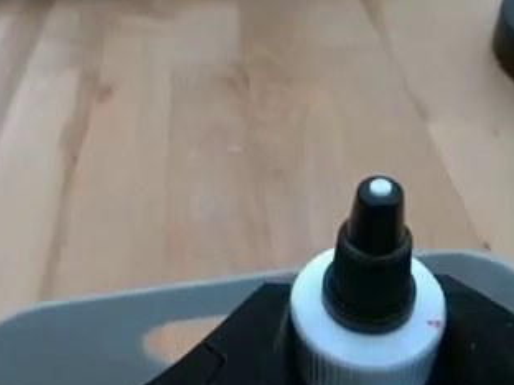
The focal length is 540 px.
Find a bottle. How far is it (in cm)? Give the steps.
Position in the image: (366, 292)
Endpoints: (295, 335), (438, 342)
Size in the image = √((438 - 295)² + (342 - 335)²) = 143 px
Physical size ≈ 2.3 cm
Distance = focal length × physical size / size in the image = 540 × 2.3 / 143 = 8.7 cm
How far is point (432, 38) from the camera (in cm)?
36.3
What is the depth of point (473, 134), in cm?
29.2
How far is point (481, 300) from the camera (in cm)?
9.3
